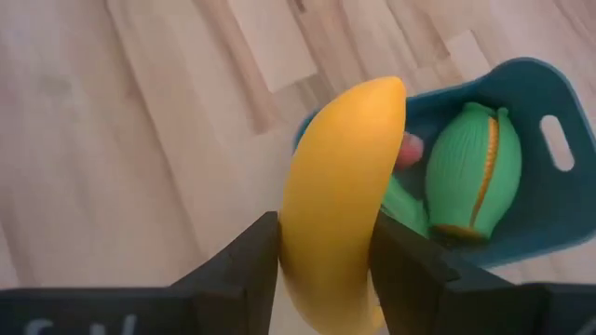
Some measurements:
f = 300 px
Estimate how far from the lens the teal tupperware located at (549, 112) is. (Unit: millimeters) About 178 mm.
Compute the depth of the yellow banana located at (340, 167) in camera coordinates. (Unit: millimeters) Looks like 83 mm.
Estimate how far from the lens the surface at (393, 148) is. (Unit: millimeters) Looks like 87 mm.
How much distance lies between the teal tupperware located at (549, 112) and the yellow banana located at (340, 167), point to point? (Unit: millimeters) My estimate is 172 mm.
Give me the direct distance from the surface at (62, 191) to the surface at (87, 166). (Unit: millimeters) Around 27 mm.
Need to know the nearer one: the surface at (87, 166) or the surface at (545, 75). The surface at (545, 75) is closer to the camera.
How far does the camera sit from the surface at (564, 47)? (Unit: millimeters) Looks like 226 mm.
